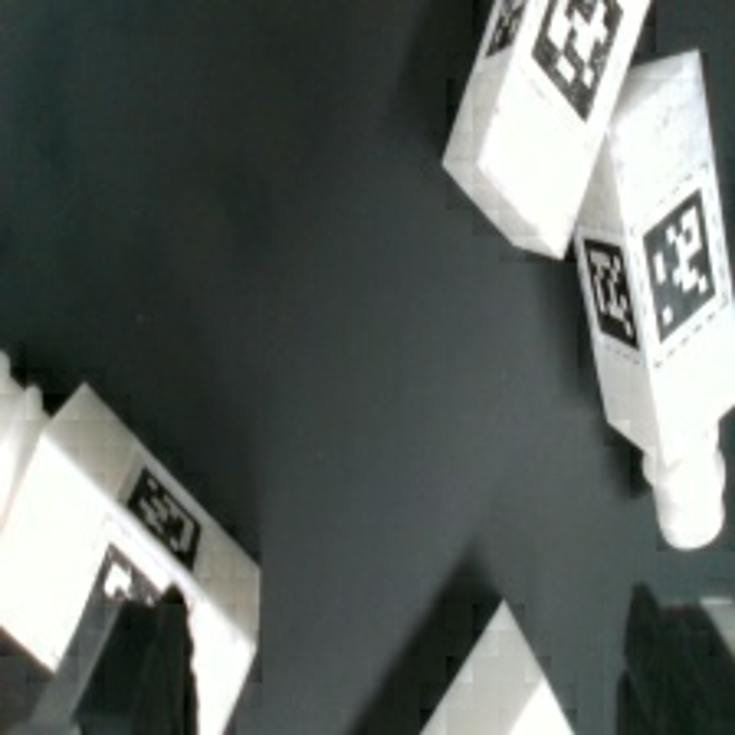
Question: Estimate, in the real 3D scene, the distance from the surface at (585, 178) to the surface at (477, 260). Answer in cm.
Answer: 3.9 centimeters.

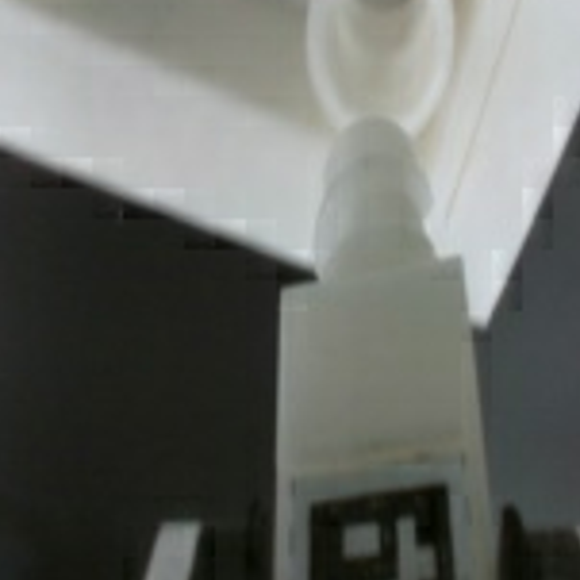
Question: Estimate, in the real 3D scene, the distance from the surface at (551, 224) to the surface at (220, 366). Answer in cm.
Answer: 12.5 centimeters.

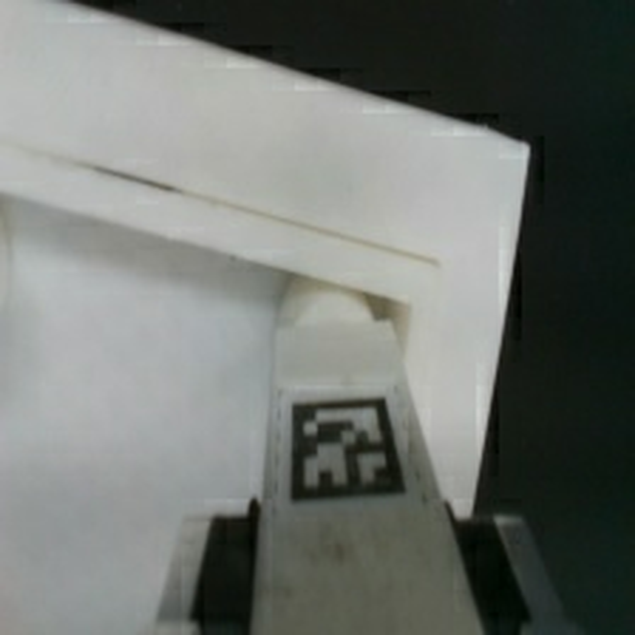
Question: Estimate, in the real 3D scene, the distance from the surface at (41, 381) to the surface at (582, 463). Answer in cm.
Answer: 19.1 centimeters.

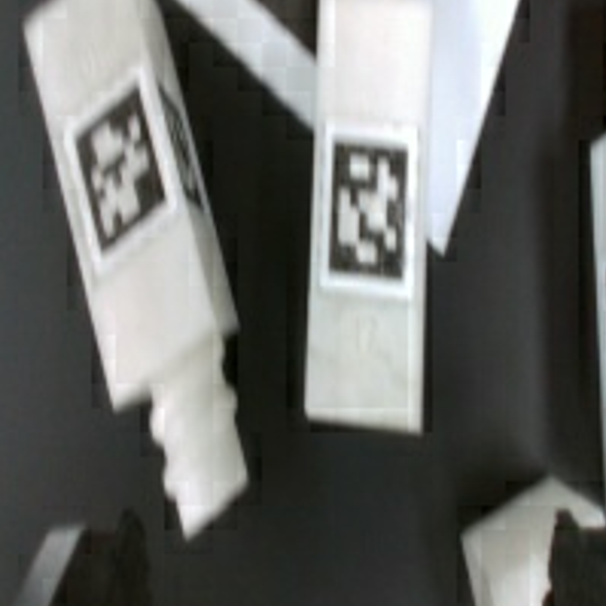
Question: Estimate, in the real 3D scene, the distance from the surface at (98, 22) to the surface at (415, 211). Answer in cm.
Answer: 8.8 centimeters.

